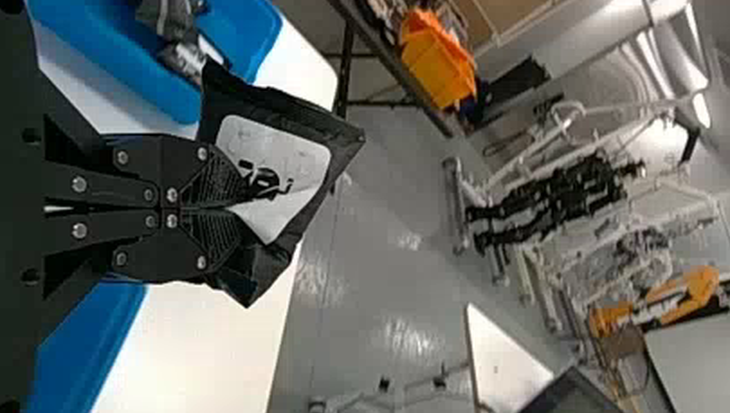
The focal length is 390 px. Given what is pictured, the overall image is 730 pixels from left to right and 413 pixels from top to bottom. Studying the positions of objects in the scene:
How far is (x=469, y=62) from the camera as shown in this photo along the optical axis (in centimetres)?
153.8

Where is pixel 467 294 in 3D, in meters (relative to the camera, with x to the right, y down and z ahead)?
(0.748, 0.644, 2.834)

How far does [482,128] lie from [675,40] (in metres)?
2.216

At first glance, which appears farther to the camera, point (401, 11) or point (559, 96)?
point (559, 96)

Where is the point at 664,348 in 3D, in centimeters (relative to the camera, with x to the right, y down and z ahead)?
(592.3, 282.5, 757.8)

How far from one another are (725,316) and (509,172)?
7010 mm

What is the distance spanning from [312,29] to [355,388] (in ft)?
7.270

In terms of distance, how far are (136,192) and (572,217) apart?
11.143 feet

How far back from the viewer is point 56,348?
299 millimetres

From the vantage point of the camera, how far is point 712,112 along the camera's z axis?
15.905 feet

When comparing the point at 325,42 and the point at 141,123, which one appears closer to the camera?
the point at 141,123

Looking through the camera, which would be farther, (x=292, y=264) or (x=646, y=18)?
(x=646, y=18)

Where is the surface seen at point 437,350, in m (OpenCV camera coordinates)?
(0.409, 0.820, 2.212)

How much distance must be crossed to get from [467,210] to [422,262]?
971 mm

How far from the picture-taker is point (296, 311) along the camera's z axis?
1563 mm

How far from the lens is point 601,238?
173.84 inches

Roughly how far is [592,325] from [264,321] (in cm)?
613.3

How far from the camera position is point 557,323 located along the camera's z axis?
4059 millimetres

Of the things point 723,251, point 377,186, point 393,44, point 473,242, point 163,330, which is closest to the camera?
point 163,330

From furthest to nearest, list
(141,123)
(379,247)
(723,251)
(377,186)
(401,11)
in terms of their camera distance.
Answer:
(723,251), (377,186), (379,247), (401,11), (141,123)

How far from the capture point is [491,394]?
949 millimetres

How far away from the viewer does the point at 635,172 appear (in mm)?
2678

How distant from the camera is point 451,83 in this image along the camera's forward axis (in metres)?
1.483
